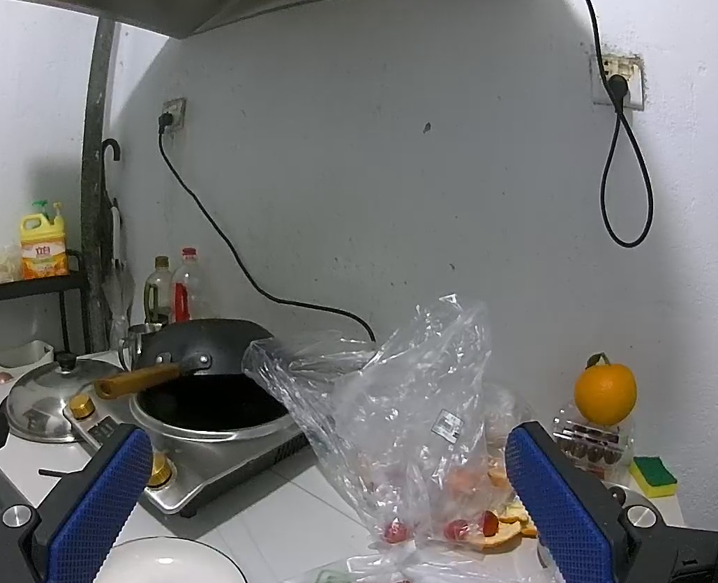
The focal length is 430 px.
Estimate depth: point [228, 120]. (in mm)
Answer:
Around 910 mm
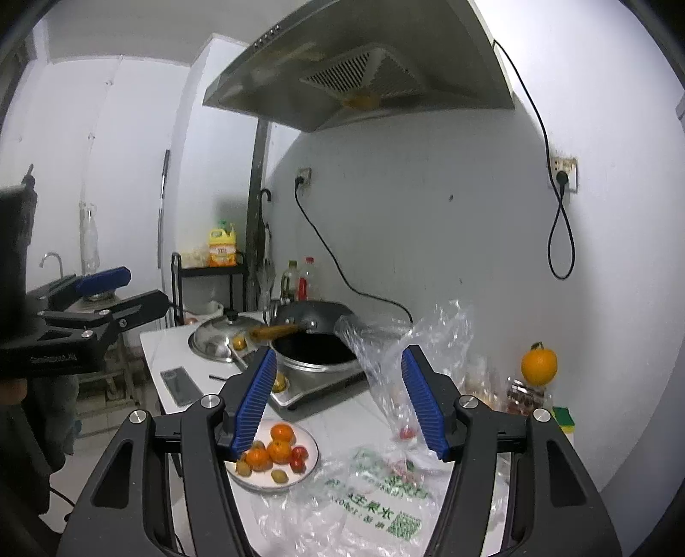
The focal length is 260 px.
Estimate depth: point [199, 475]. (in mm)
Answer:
Around 43 mm
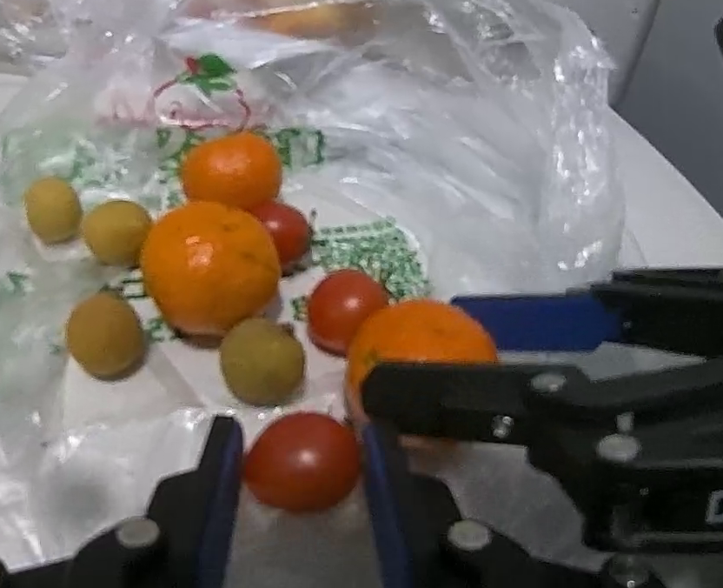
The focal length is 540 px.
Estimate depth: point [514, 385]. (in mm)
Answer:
Around 112 mm
